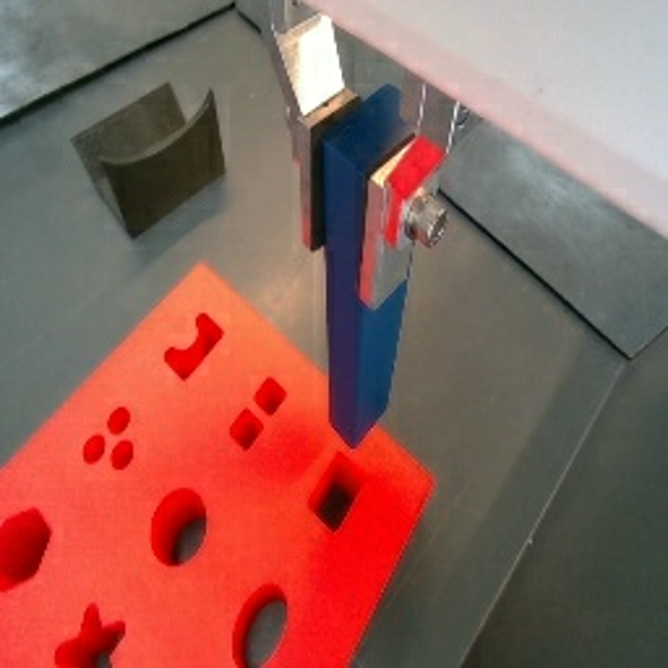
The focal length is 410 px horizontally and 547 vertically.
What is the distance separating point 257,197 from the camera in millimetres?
450

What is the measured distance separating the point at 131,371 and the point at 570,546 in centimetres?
31.7

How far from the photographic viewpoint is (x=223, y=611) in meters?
0.236

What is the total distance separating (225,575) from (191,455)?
0.210 ft

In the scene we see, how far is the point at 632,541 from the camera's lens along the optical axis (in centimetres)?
22.8

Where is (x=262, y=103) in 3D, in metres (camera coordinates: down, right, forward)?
(-0.225, -0.082, 0.521)

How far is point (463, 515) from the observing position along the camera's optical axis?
312mm

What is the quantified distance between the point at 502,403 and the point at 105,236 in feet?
1.333

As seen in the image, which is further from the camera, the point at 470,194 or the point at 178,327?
the point at 470,194

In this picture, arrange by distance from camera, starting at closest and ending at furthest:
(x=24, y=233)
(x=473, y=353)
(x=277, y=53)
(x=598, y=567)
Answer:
(x=277, y=53) < (x=598, y=567) < (x=473, y=353) < (x=24, y=233)

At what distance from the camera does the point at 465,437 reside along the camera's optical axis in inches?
13.34

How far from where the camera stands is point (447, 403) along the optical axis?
1.153ft

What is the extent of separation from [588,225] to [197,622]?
0.412 m

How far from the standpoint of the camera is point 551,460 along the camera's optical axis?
1.089 feet

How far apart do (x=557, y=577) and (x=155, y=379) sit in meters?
0.289

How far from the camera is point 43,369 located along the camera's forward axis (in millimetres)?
355

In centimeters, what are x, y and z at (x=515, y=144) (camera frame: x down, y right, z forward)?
(-14.8, 19.4, 41.6)

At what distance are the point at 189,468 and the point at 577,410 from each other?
12.61 inches

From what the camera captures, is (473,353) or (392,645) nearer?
(392,645)

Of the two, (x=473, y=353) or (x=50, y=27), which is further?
(x=50, y=27)

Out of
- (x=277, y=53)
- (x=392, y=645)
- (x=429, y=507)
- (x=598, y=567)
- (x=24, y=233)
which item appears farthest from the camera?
(x=24, y=233)

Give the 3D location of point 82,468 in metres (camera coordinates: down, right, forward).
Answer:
(0.065, -0.161, 0.268)

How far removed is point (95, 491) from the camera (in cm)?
26.2
